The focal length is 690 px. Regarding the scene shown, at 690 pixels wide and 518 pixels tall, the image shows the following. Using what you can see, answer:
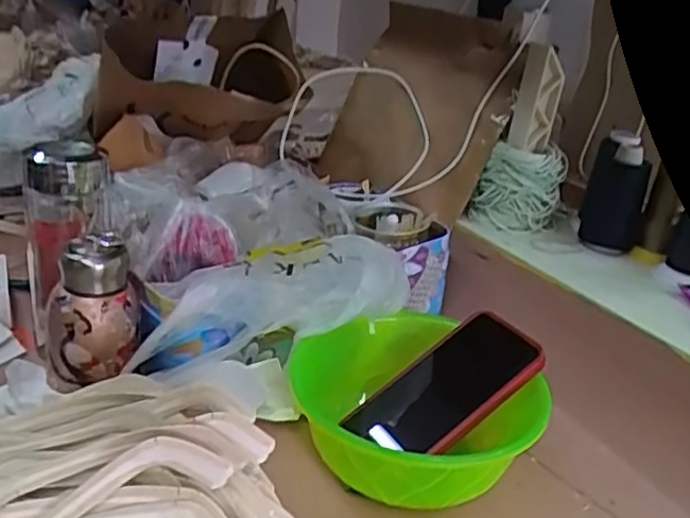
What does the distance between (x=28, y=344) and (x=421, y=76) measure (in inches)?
20.95

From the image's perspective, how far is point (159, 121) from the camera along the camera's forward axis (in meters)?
0.854

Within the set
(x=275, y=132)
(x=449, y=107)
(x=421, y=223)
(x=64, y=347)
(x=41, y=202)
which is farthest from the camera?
(x=275, y=132)

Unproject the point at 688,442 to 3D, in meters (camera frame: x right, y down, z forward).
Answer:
(0.262, 0.140, 0.525)

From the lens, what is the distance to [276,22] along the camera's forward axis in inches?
30.96

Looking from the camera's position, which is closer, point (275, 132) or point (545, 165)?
point (545, 165)

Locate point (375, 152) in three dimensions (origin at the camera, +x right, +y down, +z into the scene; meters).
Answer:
(0.038, -0.135, 0.875)

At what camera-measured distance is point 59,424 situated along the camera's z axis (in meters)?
0.450

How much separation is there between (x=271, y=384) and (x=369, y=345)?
0.295ft

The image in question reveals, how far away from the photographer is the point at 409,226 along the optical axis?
0.700 meters

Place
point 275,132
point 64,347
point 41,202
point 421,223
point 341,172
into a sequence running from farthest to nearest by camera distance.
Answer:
1. point 275,132
2. point 341,172
3. point 421,223
4. point 41,202
5. point 64,347

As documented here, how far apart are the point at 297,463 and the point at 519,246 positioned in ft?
1.119

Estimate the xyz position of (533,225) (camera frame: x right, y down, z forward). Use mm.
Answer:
(211, -37, 771)

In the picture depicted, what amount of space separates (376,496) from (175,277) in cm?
28.9

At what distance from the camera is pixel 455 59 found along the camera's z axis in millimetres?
811

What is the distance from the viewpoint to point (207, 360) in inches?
22.51

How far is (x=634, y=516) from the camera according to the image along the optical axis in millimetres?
517

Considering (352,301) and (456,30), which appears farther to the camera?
(456,30)

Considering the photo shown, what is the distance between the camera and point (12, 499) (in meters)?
0.380

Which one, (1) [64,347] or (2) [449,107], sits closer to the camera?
(1) [64,347]

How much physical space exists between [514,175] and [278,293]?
0.327 m

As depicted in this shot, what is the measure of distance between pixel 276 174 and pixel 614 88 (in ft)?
1.480

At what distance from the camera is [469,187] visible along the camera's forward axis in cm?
78.0
